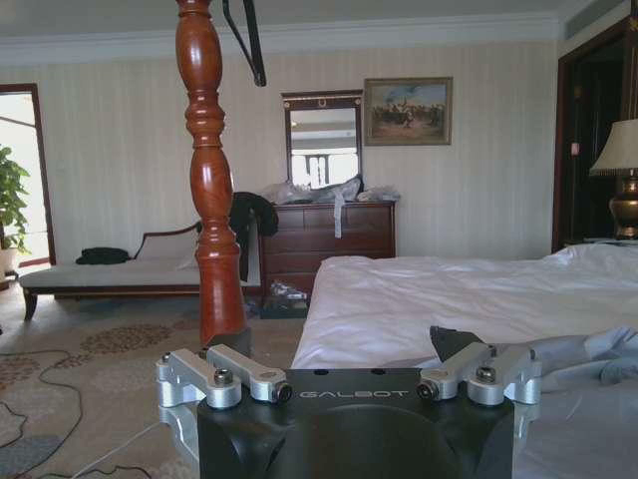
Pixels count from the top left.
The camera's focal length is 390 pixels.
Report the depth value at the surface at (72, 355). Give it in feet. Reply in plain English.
8.0 ft.
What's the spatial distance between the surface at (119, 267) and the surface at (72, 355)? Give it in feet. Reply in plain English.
Looks like 3.6 ft.
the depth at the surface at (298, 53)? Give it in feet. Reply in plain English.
The depth is 12.0 ft.
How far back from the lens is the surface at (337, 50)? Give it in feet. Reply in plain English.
12.0 ft, roughly.
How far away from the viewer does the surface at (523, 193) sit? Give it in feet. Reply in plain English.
I'd say 12.3 ft.
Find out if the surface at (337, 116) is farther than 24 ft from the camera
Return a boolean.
false
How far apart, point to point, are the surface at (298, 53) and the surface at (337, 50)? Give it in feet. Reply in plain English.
They're about 1.2 ft apart.
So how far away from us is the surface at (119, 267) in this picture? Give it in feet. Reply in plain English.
11.1 ft, roughly.
